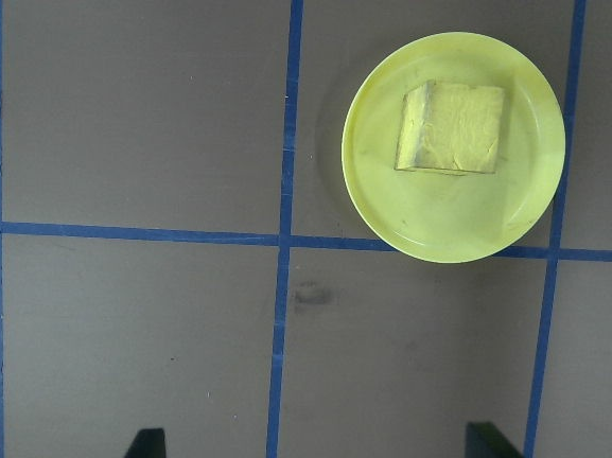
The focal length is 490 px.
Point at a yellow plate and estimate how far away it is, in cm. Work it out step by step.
Position in the image: (438, 217)
Edges: (453, 33), (453, 261)
Size in the image = 261 - 33 = 228 px
Real size ≈ 18.4 cm
Depth = focal length · real size / size in the image = 490 · 18.4 / 228 = 39.5 cm
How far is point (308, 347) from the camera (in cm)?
43.5
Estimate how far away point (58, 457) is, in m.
0.439
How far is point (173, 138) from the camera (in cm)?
40.8
